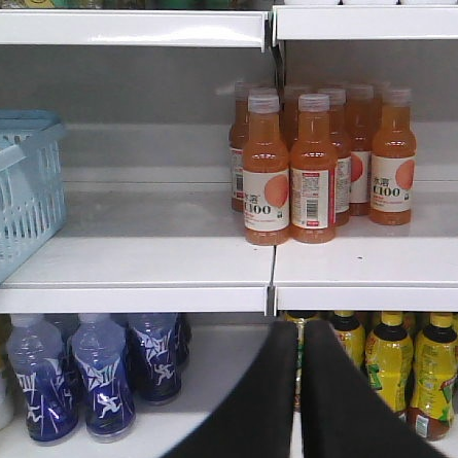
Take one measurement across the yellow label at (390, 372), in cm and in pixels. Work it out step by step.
Real size ≈ 5.9 cm
Opposite edges: (368, 370), (409, 375)
Apparent size = √((409 − 368)² + (375 − 370)²) = 41 px
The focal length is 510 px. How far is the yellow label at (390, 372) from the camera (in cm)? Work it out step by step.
Depth = focal length × real size / apparent size = 510 × 5.9 / 41 = 73.4 cm
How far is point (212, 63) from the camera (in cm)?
83.7
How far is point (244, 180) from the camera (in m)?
0.680
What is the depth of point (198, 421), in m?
0.802
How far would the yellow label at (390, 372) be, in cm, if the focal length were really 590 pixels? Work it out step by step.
Depth = focal length × real size / apparent size = 590 × 5.9 / 41 = 84.9 cm
